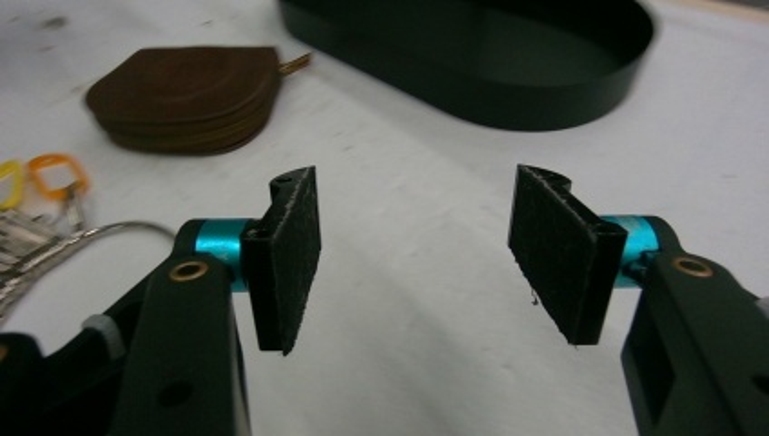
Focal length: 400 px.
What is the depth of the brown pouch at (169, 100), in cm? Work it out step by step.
True size ≈ 10.6 cm
Endpoints: (86, 100), (272, 100)
Size in the image = 272 − 86 = 186 px
Depth = focal length × true size / size in the image = 400 × 10.6 / 186 = 22.8 cm
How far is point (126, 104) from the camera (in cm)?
22.0
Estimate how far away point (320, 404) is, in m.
0.139
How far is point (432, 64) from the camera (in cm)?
21.9
